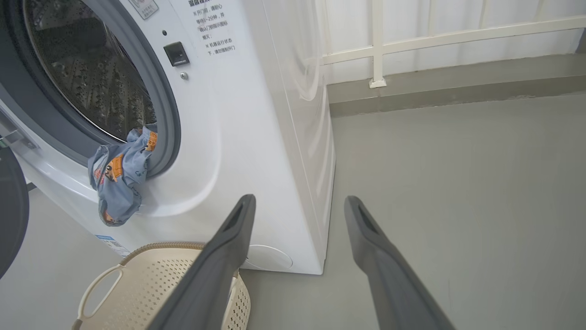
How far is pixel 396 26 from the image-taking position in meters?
0.882

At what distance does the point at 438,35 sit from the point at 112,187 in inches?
44.82

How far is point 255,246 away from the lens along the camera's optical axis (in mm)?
429

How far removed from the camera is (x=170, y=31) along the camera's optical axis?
22.7 cm

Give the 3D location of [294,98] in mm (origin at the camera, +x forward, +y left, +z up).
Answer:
(306, -2, 91)

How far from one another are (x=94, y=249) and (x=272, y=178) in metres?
0.790

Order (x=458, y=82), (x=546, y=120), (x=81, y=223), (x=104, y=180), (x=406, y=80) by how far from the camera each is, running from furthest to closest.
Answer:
(x=406, y=80) → (x=458, y=82) → (x=546, y=120) → (x=81, y=223) → (x=104, y=180)

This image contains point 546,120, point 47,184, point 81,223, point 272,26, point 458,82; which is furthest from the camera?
point 458,82

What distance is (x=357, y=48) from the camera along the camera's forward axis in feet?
3.111

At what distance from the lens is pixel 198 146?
1.044 ft

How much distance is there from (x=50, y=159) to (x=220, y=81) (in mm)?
425

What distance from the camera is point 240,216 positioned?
0.305 ft

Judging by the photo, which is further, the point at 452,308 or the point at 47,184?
the point at 47,184

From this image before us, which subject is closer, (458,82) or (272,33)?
(272,33)

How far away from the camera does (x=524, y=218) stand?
460mm

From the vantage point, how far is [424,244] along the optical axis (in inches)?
18.76

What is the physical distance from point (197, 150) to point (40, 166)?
0.360m

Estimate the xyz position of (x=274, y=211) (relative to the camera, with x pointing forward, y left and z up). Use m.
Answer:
(0.349, 0.027, -0.071)

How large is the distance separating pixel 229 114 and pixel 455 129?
2.632 feet

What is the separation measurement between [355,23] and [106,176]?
0.971 metres

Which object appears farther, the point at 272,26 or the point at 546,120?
the point at 546,120

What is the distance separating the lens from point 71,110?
1.351 feet

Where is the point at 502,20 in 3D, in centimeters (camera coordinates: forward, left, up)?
(78.0, -76.9, 53.2)
